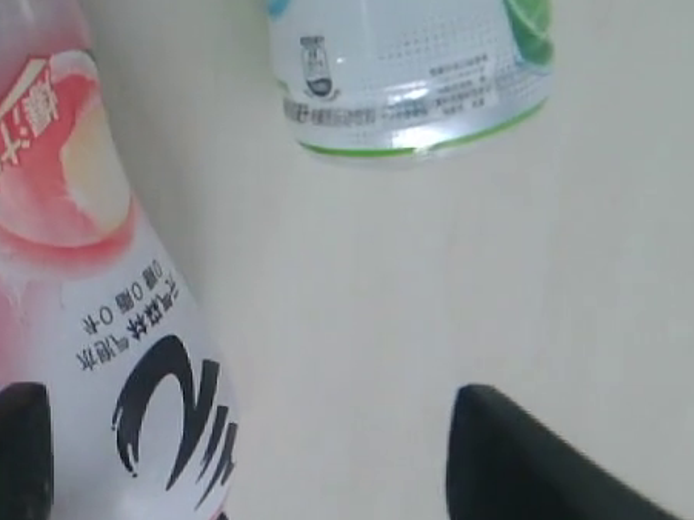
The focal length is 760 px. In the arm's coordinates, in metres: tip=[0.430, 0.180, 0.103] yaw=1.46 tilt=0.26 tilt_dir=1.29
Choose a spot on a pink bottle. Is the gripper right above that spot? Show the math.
Pink bottle: pixel (53, 259)
Spot straight below the gripper: (146, 181)
Error right in the image ≈ -0.029 m
Error up in the image ≈ 0.006 m (measured parallel to the ground, though from here the point appears below the landing spot)
Image right, in the arm's axes = (cos(yaw), sin(yaw)) = (cos(1.46), sin(1.46)) = (0.111, 0.994)
Image up, in the arm's axes = (-sin(yaw), cos(yaw)) = (-0.994, 0.111)
Move = error right × image right + error up × image up = -0.029 × (0.111, 0.994) + 0.006 × (-0.994, 0.111) = (-0.009, -0.028) m
Goal = tip + move = (0.430, 0.180) + (-0.009, -0.028) = (0.421, 0.152) m
Distance to move = √((-0.009)² + (-0.028)²) = 0.029 m
Lined up (within 0.02 m)? 0.029 ≥ 0.02, so no
